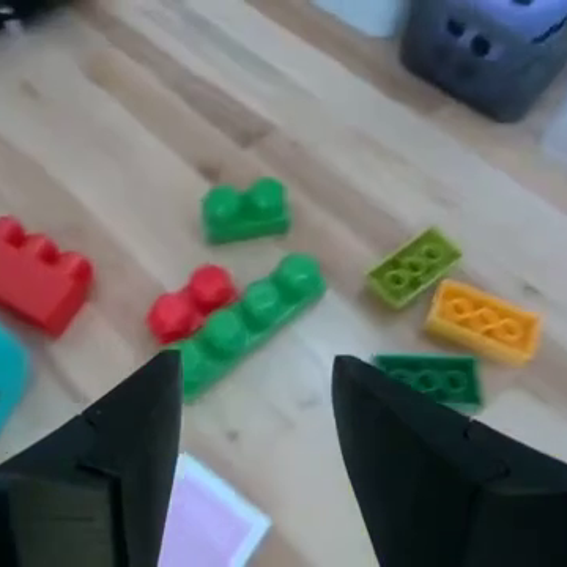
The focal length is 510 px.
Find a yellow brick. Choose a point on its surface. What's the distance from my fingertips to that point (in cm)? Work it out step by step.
Where the fingertips would meet: at (261, 374), depth ~ 10.9 cm
Yellow brick: at (473, 317), depth ~ 33.1 cm
Ahead = object depth - fingertip depth = 33.1 - 10.9 = 22.2 cm
Right of the fingertips ~ 15.9 cm
Down from the fingertips ~ 0.1 cm
Distance = sqrt(ahead**2 + right**2 + down**2) = sqrt(22.2**2 + 15.9**2 + 0.1**2) = 27.3 cm
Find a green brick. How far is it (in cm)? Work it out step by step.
Pixel: (238, 328)
Edge pixels: (231, 306), (262, 344)
Size in the image = sqrt((262 - 231)**2 + (344 - 306)**2) = 49 px
True size ~ 3.2 cm
Depth = focal length * true size / size in the image = 510 * 3.2 / 49 = 33.3 cm
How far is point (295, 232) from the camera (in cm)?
39.1
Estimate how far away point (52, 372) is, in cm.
35.5
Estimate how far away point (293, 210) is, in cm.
40.1
